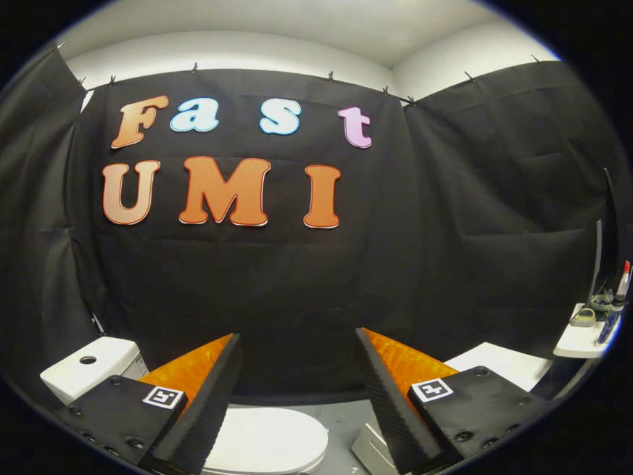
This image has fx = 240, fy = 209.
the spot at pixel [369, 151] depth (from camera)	1.29 m
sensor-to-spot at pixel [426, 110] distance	1.35 m
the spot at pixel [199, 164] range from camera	0.95 m
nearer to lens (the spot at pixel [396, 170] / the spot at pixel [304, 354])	the spot at pixel [304, 354]
